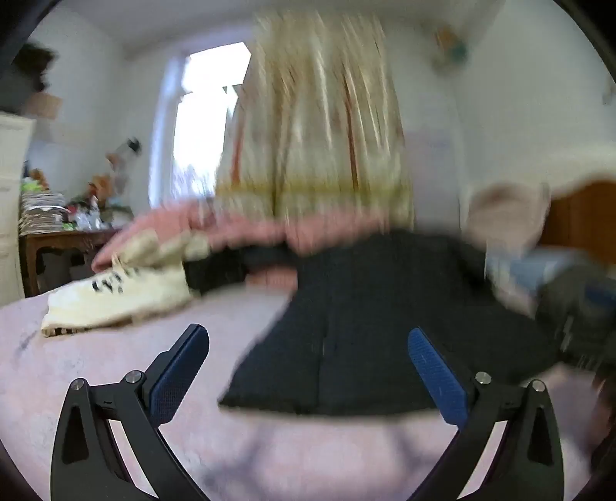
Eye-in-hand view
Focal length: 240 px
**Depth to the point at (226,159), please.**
Roughly 120.1 cm from the viewpoint.

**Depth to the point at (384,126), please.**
Roughly 120.7 cm from the viewpoint.

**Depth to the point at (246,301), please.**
Roughly 49.6 cm from the viewpoint.

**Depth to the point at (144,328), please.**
Roughly 33.4 cm from the viewpoint.

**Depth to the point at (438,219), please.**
Roughly 136.0 cm from the viewpoint.

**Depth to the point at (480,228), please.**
Roughly 81.1 cm from the viewpoint.

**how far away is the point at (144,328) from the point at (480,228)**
Estimated: 116.4 cm.

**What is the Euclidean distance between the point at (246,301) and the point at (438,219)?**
They're about 135.7 cm apart.

